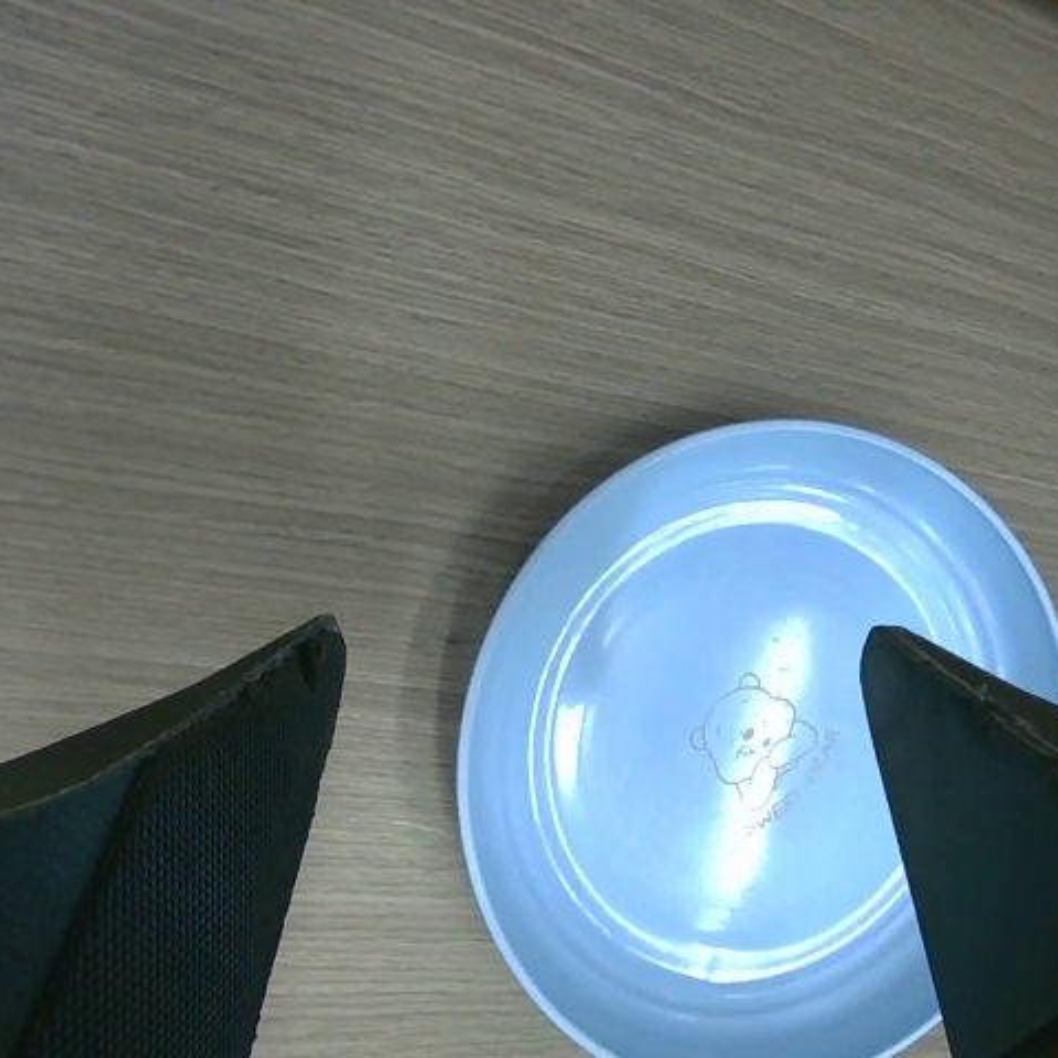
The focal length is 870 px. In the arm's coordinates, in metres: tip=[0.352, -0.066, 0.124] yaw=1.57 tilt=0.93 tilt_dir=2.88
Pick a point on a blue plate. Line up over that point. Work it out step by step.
Blue plate: pixel (679, 843)
Spot straight below the gripper: (500, 602)
Offset right in the image ≈ 0.058 m
Offset up in the image ≈ -0.077 m
Image right, in the arm's axes = (cos(yaw), sin(yaw)) = (cos(1.57), sin(1.57)) = (0.001, 1.000)
Image up, in the arm's axes = (-sin(yaw), cos(yaw)) = (-1.000, 0.001)
Move = offset right × image right + offset up × image up = 0.058 × (0.001, 1.000) + (-0.077) × (-1.000, 0.001) = (0.077, 0.058) m
Goal = tip + move = (0.352, -0.066) + (0.077, 0.058) = (0.429, -0.008) m
Distance to move = √(0.077² + 0.058²) = 0.096 m
Lined up already (within 0.02 m)? 0.096 ≥ 0.02, so no
